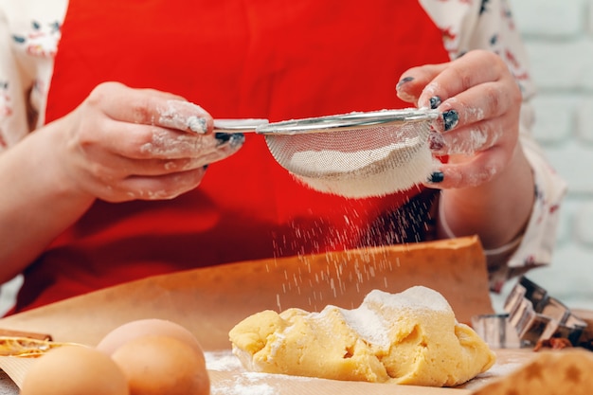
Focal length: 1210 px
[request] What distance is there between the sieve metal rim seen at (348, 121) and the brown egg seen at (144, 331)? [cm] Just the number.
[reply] 16.9
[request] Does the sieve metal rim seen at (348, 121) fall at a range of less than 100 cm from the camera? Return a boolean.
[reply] true
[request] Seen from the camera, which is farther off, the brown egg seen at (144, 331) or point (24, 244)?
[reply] point (24, 244)
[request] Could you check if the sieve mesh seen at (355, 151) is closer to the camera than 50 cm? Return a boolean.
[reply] false
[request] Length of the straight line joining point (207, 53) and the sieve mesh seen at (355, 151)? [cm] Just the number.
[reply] 23.5
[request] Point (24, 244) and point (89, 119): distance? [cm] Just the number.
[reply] 14.1
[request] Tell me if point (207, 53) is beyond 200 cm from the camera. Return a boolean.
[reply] false
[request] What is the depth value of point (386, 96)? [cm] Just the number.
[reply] 93.1
